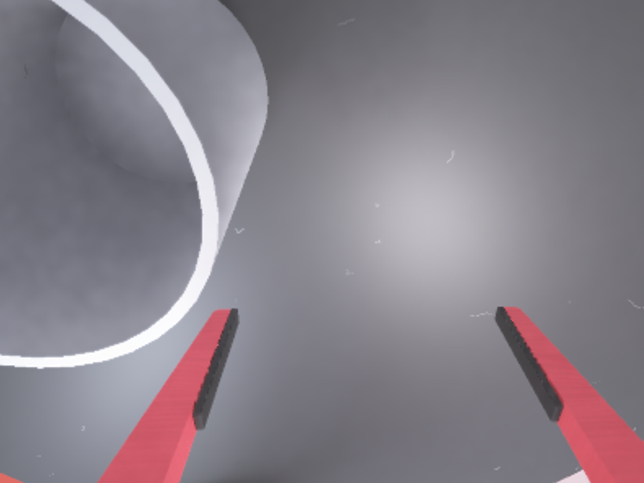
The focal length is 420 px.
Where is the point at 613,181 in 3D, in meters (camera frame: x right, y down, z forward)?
(0.150, -0.031, 0.207)

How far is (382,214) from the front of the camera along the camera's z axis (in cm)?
21.3

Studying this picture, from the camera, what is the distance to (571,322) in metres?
0.25

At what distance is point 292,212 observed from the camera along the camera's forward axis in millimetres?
212

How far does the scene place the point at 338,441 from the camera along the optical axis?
0.30m

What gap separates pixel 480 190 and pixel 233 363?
0.17 meters

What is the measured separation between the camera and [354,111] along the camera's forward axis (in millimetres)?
189

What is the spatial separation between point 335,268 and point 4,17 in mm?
158

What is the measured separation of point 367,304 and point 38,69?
0.18 m

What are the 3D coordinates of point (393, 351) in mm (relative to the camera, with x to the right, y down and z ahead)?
(45, 68, 258)

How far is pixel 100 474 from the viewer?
304 millimetres

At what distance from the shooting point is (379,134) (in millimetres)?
194

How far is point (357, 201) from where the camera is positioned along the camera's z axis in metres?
0.21
